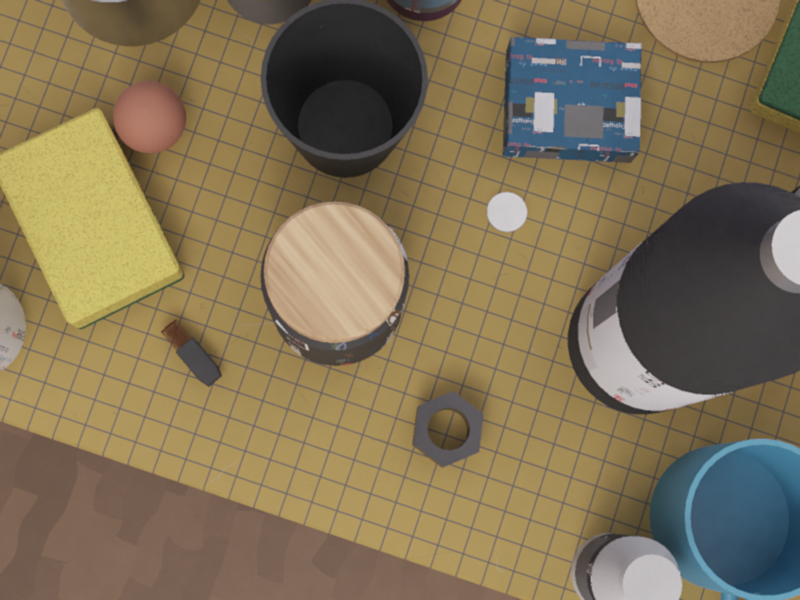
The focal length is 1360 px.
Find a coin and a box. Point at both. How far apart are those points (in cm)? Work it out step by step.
Coin: pixel (506, 212), depth ≈ 83.0 cm
Box: pixel (572, 100), depth ≈ 81.5 cm
Offset in the image plane ≈ 7.6 cm
Depth offset = 83.0 − 81.5 = 1.5 cm
Straight-line distance = √(offset in the image plane² + depth offset²) = √(7.6² + 1.5²) = 7.7 cm
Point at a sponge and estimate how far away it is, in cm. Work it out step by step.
Pixel: (87, 219)
Edge pixels: (43, 133), (129, 305)
Size in pixels = √((129 − 43)² + (305 − 133)²) = 192 px
True size ≈ 11.3 cm
Distance = focal length × true size ÷ size in pixels = 1360 × 11.3 ÷ 192 = 80.0 cm
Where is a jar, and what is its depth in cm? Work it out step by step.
Pixel: (335, 283)
Edge pixels: (261, 264), (404, 302)
Size in pixels = √((404 − 261)² + (302 − 264)²) = 148 px
True size ≈ 7.9 cm
Distance = focal length × true size ÷ size in pixels = 1360 × 7.9 ÷ 148 = 72.6 cm
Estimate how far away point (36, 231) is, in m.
0.789
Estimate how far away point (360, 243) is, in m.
0.712
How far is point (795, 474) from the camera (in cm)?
77.0
